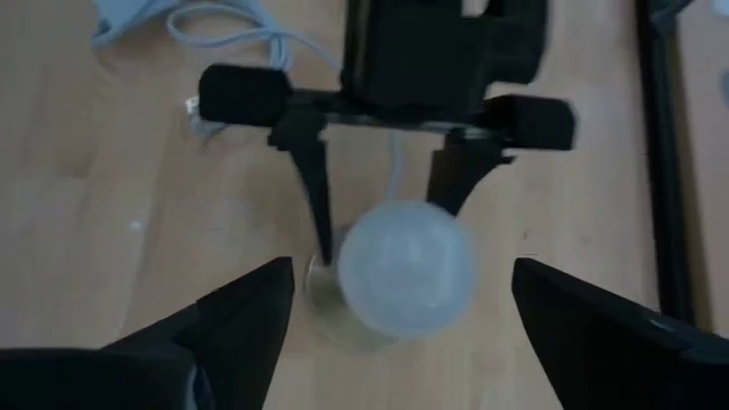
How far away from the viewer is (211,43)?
29.3 cm

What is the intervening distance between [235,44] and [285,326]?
0.27m

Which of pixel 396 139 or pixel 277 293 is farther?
pixel 396 139

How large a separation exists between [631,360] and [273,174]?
0.26 metres

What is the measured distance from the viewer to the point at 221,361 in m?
0.07

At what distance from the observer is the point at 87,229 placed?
0.25m

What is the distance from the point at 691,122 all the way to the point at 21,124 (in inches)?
25.65

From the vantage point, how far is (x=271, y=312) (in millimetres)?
87

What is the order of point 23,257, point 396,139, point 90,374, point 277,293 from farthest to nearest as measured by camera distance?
point 396,139, point 23,257, point 277,293, point 90,374

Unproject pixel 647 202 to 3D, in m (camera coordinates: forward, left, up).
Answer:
(0.396, -0.302, 0.005)

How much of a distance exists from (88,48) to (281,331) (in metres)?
0.29

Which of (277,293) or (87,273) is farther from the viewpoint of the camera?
(87,273)

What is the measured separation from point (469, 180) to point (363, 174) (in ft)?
0.39

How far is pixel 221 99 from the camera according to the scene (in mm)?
174

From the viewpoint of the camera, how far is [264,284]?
0.08 m

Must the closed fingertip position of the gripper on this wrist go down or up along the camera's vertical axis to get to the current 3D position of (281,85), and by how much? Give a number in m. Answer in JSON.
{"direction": "up", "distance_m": 0.077}

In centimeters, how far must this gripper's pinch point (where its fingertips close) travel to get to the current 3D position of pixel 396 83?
7.5

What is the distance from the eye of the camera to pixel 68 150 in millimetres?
253

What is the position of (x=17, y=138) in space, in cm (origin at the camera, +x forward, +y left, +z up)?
(24.6, 23.4, 4.6)

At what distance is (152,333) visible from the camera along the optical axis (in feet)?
0.20

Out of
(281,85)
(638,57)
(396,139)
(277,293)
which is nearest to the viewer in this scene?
(277,293)

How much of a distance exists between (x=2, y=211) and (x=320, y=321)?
0.22 meters

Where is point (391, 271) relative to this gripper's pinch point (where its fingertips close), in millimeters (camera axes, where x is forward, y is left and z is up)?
(48, 0, -9)

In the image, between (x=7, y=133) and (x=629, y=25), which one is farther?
(x=629, y=25)

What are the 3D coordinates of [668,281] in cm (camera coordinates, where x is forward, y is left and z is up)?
(37.3, -30.5, -7.6)

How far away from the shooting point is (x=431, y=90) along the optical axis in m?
0.15

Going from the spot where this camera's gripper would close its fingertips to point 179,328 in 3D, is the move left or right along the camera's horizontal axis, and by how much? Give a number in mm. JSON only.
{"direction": "left", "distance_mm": 43}
